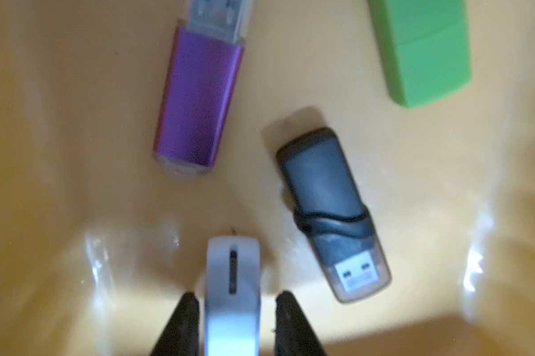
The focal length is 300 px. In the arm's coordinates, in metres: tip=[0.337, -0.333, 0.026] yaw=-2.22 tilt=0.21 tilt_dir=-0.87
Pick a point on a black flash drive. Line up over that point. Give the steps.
Black flash drive: at (331, 214)
Where the gripper would land: (245, 281)
Error right in the image: about 0.025 m
Error up in the image: about 0.028 m
Image right, in the arm's axes = (cos(yaw), sin(yaw)) = (cos(-2.22), sin(-2.22)) = (-0.605, -0.797)
Image up, in the arm's axes = (-sin(yaw), cos(yaw)) = (0.797, -0.605)
Move = error right * image right + error up * image up = 0.025 * (-0.605, -0.797) + 0.028 * (0.797, -0.605) = (0.007, -0.037) m
Goal = tip + move = (0.337, -0.333) + (0.007, -0.037) = (0.344, -0.370) m
Length of the move = sqrt(0.007^2 + (-0.037)^2) = 0.038 m
Lined up before moving (within 0.02 m)? 0.038 >= 0.02, so no
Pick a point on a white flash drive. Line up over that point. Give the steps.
White flash drive: at (233, 271)
Where the gripper would land: (245, 281)
Error right in the image: about -0.004 m
Error up in the image: about 0.015 m
Image right, in the arm's axes = (cos(yaw), sin(yaw)) = (cos(-2.22), sin(-2.22)) = (-0.605, -0.797)
Image up, in the arm's axes = (-sin(yaw), cos(yaw)) = (0.797, -0.605)
Move = error right * image right + error up * image up = -0.004 * (-0.605, -0.797) + 0.015 * (0.797, -0.605) = (0.014, -0.006) m
Goal = tip + move = (0.337, -0.333) + (0.014, -0.006) = (0.351, -0.339) m
Length of the move = sqrt(0.014^2 + (-0.006)^2) = 0.015 m
Lined up before moving (within 0.02 m)? 0.015 < 0.02, so yes
